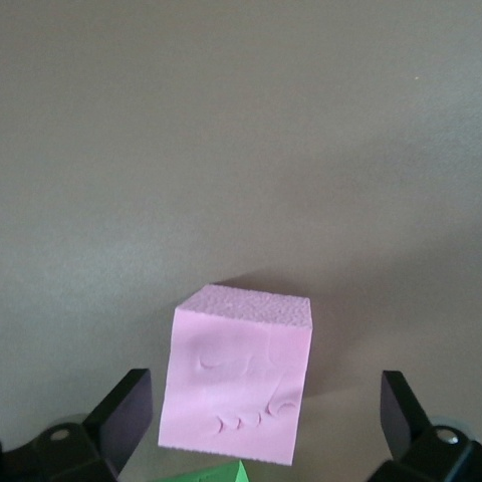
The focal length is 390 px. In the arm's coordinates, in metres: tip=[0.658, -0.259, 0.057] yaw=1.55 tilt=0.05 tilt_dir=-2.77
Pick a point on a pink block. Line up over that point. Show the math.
Pink block: at (238, 387)
Spot straight below the gripper: (266, 388)
Gap right in the image ≈ -0.013 m
Gap up in the image ≈ 0.001 m
Image right, in the arm's axes = (cos(yaw), sin(yaw)) = (cos(1.55), sin(1.55)) = (0.021, 1.000)
Image up, in the arm's axes = (-sin(yaw), cos(yaw)) = (-1.000, 0.021)
Move = gap right × image right + gap up × image up = -0.013 × (0.021, 1.000) + 0.001 × (-1.000, 0.021) = (-0.001, -0.013) m
New position = tip + move = (0.658, -0.259) + (-0.001, -0.013) = (0.657, -0.272) m
Length of the move = √((-0.001)² + (-0.013)²) = 0.013 m
Already lined up (within 0.02 m)? 0.013 < 0.02, so yes
